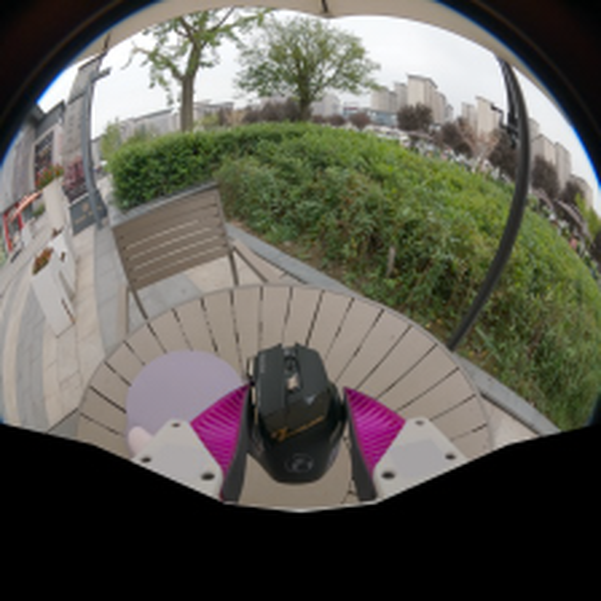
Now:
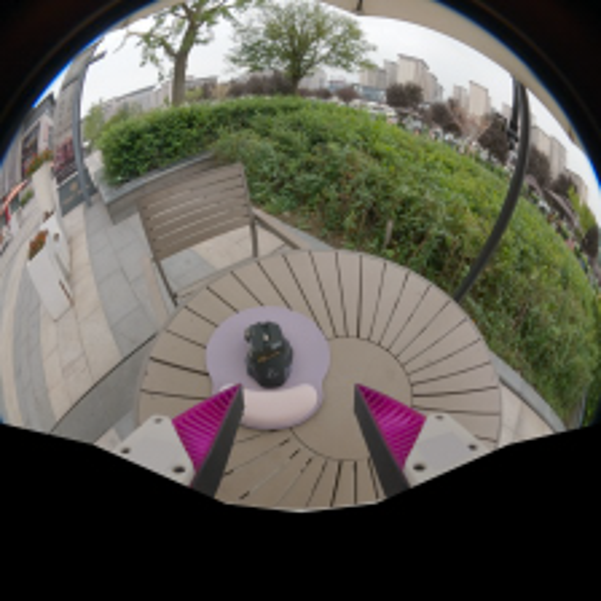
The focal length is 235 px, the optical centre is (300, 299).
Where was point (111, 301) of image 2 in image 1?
[108, 325]
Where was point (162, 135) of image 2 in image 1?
[167, 162]
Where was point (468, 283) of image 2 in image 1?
[474, 311]
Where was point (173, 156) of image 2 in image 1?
[179, 183]
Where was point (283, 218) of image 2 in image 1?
[282, 248]
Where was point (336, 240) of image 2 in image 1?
[337, 270]
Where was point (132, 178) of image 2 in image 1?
[139, 204]
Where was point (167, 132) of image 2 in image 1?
[172, 159]
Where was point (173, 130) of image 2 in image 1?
[178, 156]
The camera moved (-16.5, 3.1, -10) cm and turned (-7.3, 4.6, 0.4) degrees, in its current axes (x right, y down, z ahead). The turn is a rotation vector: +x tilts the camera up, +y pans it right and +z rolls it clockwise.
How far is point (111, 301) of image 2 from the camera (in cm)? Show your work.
Match in image 1: (108, 325)
Lens distortion: too large to triangulate
Depth by eye ≈ 136.5 cm
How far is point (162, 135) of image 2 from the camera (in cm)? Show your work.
Match in image 1: (167, 162)
Lens distortion: too large to triangulate
Depth by eye ≈ 205.9 cm
